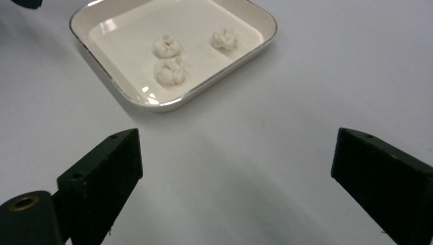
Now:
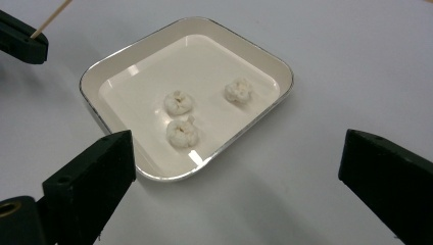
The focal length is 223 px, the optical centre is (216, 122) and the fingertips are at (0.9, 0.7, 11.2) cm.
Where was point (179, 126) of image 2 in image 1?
[166, 64]
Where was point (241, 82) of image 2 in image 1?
[228, 30]
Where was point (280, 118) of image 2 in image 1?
[261, 65]
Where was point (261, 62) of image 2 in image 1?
[248, 15]
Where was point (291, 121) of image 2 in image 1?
[271, 68]
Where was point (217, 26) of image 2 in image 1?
out of view
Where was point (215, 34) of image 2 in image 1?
out of view
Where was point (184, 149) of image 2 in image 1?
[171, 86]
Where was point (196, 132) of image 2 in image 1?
[183, 72]
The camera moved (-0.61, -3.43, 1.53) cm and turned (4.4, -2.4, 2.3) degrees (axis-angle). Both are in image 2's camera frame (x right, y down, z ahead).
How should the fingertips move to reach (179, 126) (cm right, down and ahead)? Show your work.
Same point in image 1: (166, 64)
Lens distortion: small
With the camera's turn undone = (166, 64) rotated by (-4.4, 2.4, -2.3) degrees = (175, 84)
Disparity in y = 84 - 126 = -42 px
Pixels from centre = 84 - 122 = -38 px
Depth = (focal length × move down - pixels from centre × move ahead) / disparity = (223 × (-3.43) - (-38) × 1.53) / (-42) = (-764.89 - (-58.14)) / (-42) = -706.75 / (-42) = 16.8 cm
Right of the camera = (x - centre x) × depth / focal length = (179 - 216) × 16.8 / 223 = -2.8 cm
Down from the camera = (y - centre y) × depth / focal length = (126 - 122) × 16.8 / 223 = 0.3 cm
From the fingertips = (right, down, depth) - fingertips = (-2.8, 0.3, 16.8) - (0.9, 0.7, 11.2) = (-3.7, -0.4, 5.6) cm
Between the fingers? no
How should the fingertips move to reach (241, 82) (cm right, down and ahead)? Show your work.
Same point in image 1: (228, 30)
Lens distortion: small
With the camera's turn undone = (228, 30) rotated by (-4.4, 2.4, -2.3) degrees = (234, 49)
Disparity in y = 49 - 82 = -33 px
Pixels from centre = 49 - 122 = -73 px
Depth = (focal length × move down - pixels from centre × move ahead) / disparity = (223 × (-3.43) - (-73) × 1.53) / (-33) = (-764.89 - (-111.69)) / (-33) = -653.2 / (-33) = 19.8 cm
Right of the camera = (x - centre x) × depth / focal length = (241 - 216) × 19.8 / 223 = 2.2 cm
Down from the camera = (y - centre y) × depth / focal length = (82 - 122) × 19.8 / 223 = -3.6 cm
From the fingertips = (right, down, depth) - fingertips = (2.2, -3.6, 19.8) - (0.9, 0.7, 11.2) = (1.3, -4.3, 8.6) cm
Between the fingers? no
